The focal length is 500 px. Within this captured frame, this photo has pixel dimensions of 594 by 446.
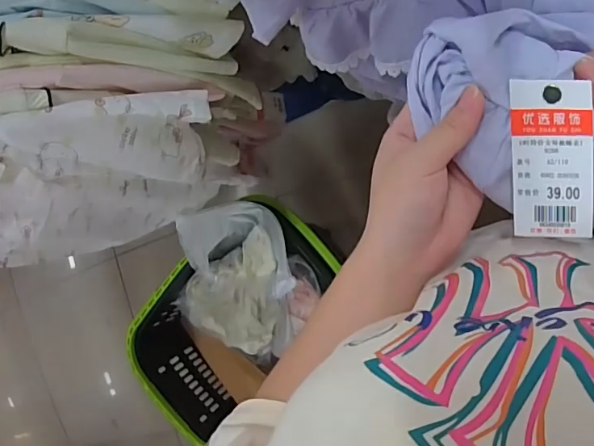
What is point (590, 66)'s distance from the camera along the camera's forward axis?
0.770 ft

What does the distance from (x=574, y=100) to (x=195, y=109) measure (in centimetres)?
30.9

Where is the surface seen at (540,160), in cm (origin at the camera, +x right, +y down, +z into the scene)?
(12.8, -3.8, 24.5)

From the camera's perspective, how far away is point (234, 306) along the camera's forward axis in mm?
894

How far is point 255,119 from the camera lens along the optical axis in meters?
0.745

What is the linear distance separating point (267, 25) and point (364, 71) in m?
0.120

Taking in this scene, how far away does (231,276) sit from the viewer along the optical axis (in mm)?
908

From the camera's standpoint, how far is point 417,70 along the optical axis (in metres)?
0.261

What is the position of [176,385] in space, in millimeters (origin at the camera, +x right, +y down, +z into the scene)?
(-298, 358, 1104)

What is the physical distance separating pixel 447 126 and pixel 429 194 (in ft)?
0.125

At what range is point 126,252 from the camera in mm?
1913

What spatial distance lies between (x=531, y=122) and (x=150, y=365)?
102.2 cm

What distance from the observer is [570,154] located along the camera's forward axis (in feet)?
0.779

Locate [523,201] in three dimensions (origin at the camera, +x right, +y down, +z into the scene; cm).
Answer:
(12.3, -1.5, 25.4)

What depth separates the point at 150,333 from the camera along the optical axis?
1075mm

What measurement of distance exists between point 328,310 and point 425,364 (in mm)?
114

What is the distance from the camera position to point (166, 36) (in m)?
0.426
